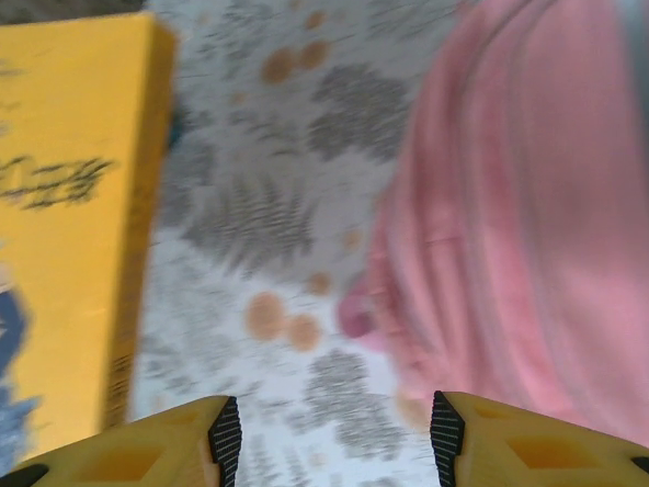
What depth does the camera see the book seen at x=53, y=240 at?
Approx. 139 millimeters
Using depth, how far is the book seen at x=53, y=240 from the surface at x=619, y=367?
Approx. 208 millimeters
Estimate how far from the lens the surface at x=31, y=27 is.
Approx. 153 millimeters
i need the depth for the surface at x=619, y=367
Approx. 160 millimeters
